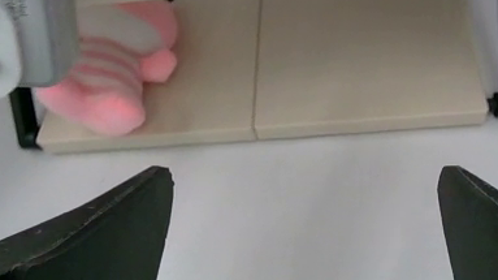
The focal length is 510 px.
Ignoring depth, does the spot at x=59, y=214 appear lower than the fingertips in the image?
Yes.

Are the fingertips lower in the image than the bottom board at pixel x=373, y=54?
Yes.

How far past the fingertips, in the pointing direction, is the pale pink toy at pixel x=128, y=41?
About 30.0 cm, forward only.

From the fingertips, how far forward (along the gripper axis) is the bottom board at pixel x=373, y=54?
Approx. 30.7 cm.

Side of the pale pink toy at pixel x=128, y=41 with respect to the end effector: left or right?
From what I can see, left.

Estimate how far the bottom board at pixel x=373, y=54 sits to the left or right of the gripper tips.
Just about 6.4 cm to the right.

